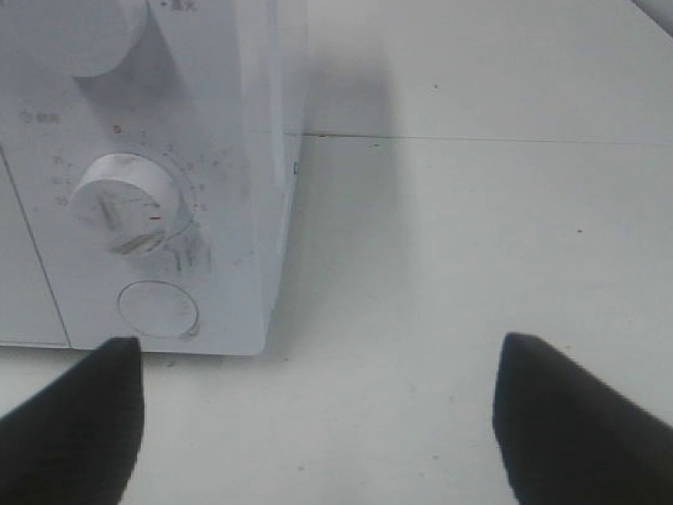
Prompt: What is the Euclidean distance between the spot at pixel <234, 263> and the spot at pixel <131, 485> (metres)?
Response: 0.101

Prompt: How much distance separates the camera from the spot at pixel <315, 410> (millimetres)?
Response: 293

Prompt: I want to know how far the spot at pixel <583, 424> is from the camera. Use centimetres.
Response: 9.0

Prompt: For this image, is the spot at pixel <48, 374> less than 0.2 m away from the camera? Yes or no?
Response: no

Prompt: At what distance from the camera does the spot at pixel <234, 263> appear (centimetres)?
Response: 25.8

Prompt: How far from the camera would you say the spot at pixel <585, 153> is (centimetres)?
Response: 48.8

